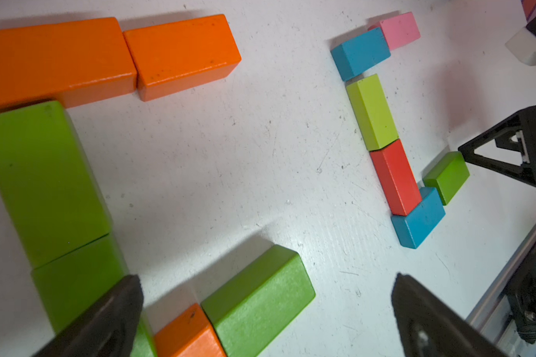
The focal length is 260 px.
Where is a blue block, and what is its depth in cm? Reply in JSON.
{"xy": [365, 51], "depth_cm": 23.1}
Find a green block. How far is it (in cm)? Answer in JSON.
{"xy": [259, 301], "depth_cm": 14.3}
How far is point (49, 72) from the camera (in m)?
0.112
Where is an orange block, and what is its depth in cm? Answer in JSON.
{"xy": [67, 62], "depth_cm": 11.6}
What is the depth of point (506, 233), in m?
0.334
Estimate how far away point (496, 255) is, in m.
0.317
